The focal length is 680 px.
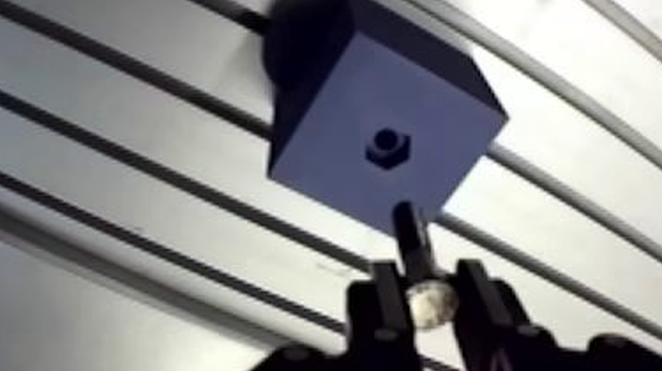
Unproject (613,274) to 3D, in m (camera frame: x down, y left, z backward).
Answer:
(0.056, -0.183, -0.409)

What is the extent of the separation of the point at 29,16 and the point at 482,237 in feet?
0.93

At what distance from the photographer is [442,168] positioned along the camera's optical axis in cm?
28.4

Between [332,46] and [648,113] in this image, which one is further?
[648,113]

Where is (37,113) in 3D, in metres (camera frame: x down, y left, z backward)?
(-0.041, 0.160, -0.346)

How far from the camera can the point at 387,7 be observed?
319mm

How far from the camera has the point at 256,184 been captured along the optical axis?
368 millimetres

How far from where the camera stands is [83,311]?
39.7 centimetres

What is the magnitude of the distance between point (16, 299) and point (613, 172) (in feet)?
1.22

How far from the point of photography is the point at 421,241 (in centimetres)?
18.5

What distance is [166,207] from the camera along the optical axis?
37.4 cm

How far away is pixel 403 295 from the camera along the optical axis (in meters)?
0.15

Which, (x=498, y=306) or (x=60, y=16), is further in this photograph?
(x=60, y=16)

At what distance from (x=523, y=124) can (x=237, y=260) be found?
0.591 feet

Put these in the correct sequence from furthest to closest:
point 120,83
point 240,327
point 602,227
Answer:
point 240,327 > point 602,227 > point 120,83

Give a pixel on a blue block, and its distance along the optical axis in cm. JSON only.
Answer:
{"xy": [378, 121], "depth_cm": 27.3}

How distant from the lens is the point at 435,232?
38.9cm

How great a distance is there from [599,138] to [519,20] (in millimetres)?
86
